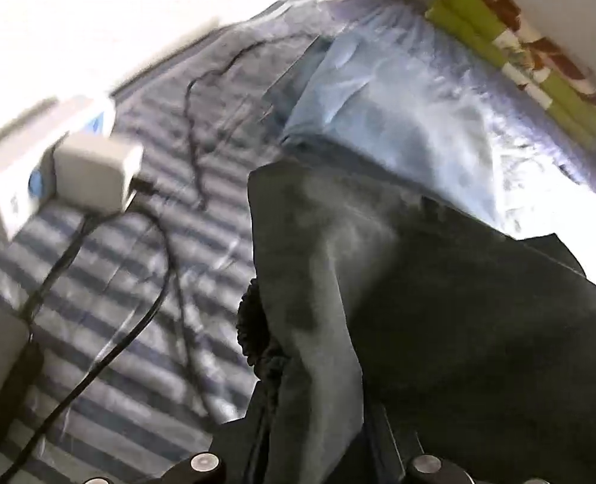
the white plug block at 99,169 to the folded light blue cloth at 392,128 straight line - 259 mm.
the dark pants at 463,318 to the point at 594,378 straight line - 80 mm.
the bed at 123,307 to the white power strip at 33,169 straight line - 106 mm.
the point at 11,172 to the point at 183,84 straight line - 214 mm.
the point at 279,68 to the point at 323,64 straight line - 79 mm.
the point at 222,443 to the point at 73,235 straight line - 193 mm.
